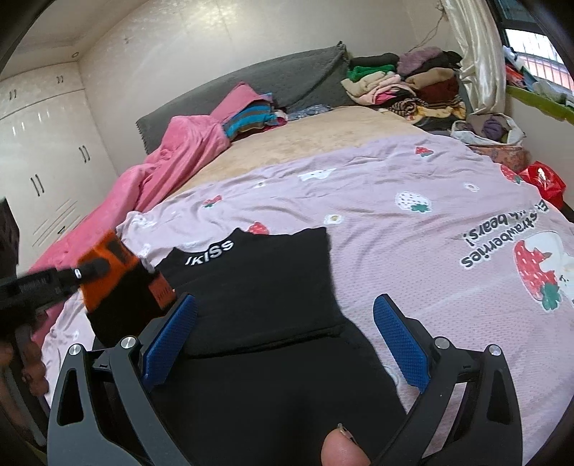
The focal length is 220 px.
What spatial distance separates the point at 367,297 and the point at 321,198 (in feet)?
0.80

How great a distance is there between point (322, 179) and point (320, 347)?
1.253 feet

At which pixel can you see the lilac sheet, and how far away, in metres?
[395,233], 0.286 metres

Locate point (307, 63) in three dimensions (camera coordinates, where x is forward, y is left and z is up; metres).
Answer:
(1.481, -0.191, 1.503)

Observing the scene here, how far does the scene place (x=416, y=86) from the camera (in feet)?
3.51

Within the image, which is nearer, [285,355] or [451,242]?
[285,355]

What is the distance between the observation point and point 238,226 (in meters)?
0.42

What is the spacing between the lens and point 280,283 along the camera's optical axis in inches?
10.55

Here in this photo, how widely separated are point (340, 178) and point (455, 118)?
147.6 cm

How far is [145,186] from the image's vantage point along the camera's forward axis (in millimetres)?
872

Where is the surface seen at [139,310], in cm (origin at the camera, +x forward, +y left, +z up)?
(19.6, 16.3, -8.4)

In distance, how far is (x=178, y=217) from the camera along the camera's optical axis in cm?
54.5

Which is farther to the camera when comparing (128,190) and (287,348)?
(128,190)

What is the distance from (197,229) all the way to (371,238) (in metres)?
0.37

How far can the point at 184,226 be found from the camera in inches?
19.71

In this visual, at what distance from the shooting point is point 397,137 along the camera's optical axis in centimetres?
58.9

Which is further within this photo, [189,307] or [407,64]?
[407,64]

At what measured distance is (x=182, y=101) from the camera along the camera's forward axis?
1.66 meters
